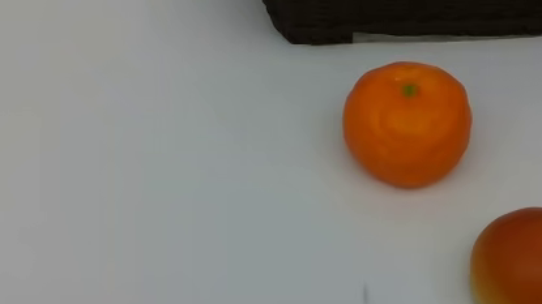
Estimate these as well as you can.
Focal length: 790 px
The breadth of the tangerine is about 0.068 m.
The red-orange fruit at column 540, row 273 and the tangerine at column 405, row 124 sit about 0.106 m from each other.
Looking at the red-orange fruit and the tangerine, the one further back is the tangerine.
